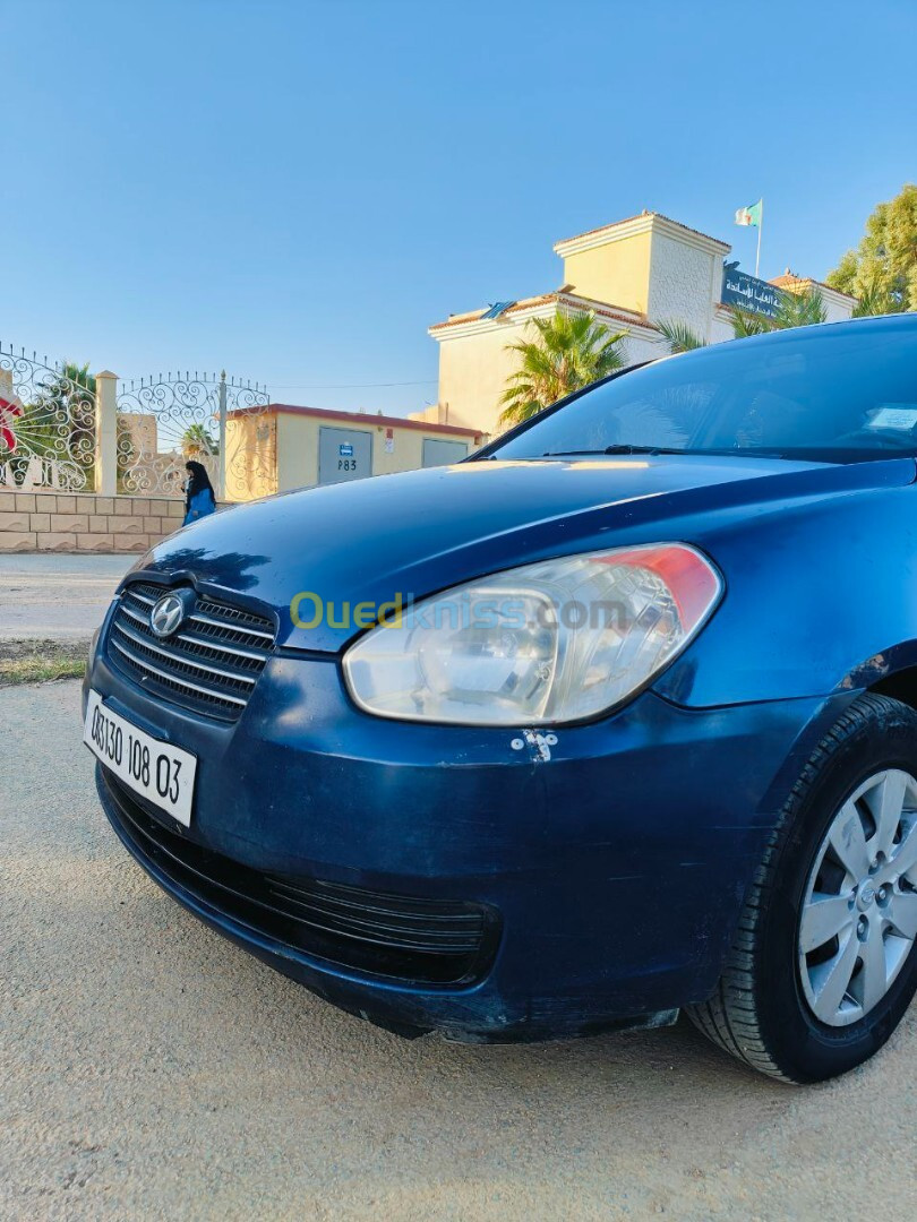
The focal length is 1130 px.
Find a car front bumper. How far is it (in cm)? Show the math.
Location: (490, 841)
Endpoints: (105, 805), (753, 866)
Span in the image = √((753 - 105)² + (866 - 805)²) = 651 px
Real span ≈ 95.9 cm
Distance = focal length · real span / span in the image = 1130 · 95.9 / 651 = 166.5 cm
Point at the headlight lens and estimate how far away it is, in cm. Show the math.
Location: (538, 638)
Endpoints: (351, 689), (721, 586)
Span in the image = √((721 - 351)² + (689 - 586)²) = 384 px
Real span ≈ 57.7 cm
Distance = focal length · real span / span in the image = 1130 · 57.7 / 384 = 169.8 cm
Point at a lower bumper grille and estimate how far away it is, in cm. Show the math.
Location: (318, 908)
Endpoints: (109, 812), (487, 966)
Span in the image = √((487 - 109)² + (966 - 812)²) = 408 px
Real span ≈ 63.4 cm
Distance = focal length · real span / span in the image = 1130 · 63.4 / 408 = 175.6 cm
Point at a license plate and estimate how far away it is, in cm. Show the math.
Location: (140, 759)
Endpoints: (86, 712), (189, 803)
Span in the image = √((189 - 86)² + (803 - 712)²) = 137 px
Real span ≈ 24.4 cm
Distance = focal length · real span / span in the image = 1130 · 24.4 / 137 = 201.3 cm
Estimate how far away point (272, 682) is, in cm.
176.8
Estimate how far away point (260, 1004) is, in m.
2.12
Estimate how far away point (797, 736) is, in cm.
171.8
